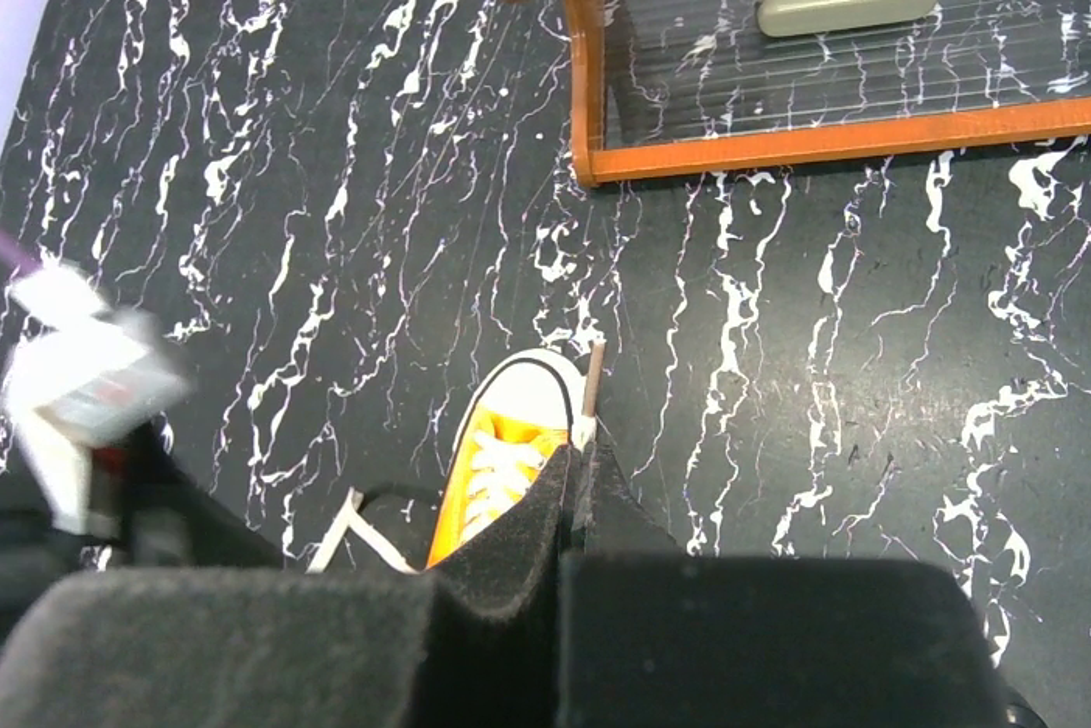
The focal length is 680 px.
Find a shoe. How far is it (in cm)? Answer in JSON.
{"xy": [521, 416], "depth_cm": 41.4}
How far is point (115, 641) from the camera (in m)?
0.031
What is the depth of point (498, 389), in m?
0.425
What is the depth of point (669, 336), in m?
0.443
